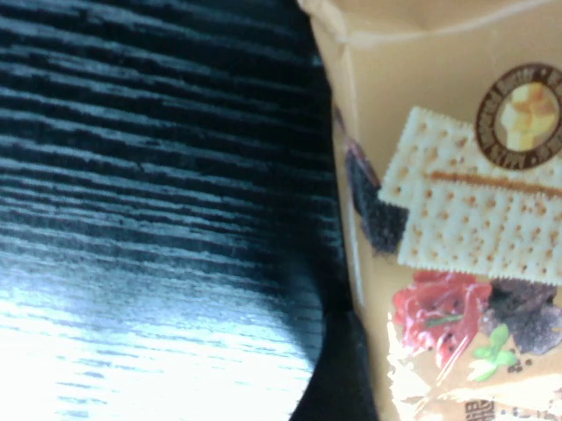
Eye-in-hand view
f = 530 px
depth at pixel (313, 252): 0.11m.
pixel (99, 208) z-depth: 0.10m.
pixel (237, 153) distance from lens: 0.10m.
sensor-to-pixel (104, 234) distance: 0.10m.
